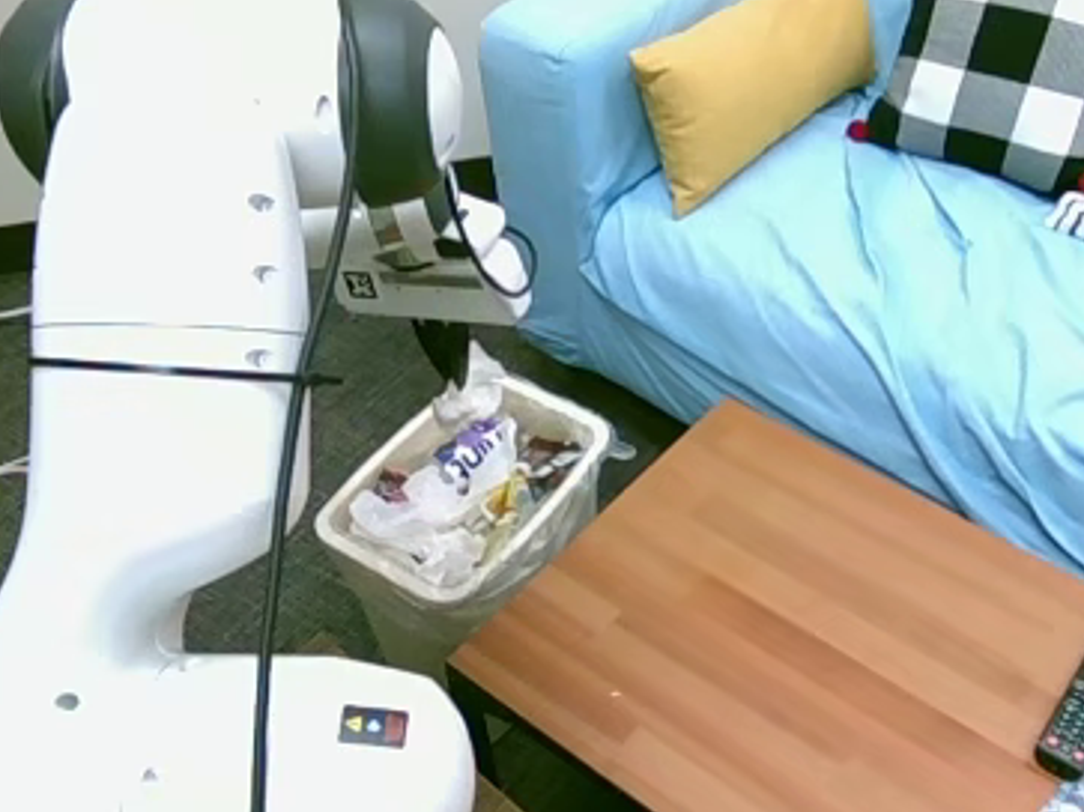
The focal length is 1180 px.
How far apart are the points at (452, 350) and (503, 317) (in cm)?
9.1
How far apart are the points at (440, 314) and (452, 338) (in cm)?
3.5
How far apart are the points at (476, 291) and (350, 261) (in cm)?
16.0
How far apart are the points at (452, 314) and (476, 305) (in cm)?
3.2
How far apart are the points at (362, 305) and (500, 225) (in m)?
0.180
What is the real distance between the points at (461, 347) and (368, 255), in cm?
22.8
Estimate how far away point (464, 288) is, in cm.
111.0
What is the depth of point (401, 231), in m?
0.957
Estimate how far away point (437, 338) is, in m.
1.178
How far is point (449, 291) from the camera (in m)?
1.118
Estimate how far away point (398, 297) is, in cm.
114.6
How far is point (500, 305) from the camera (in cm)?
110.8
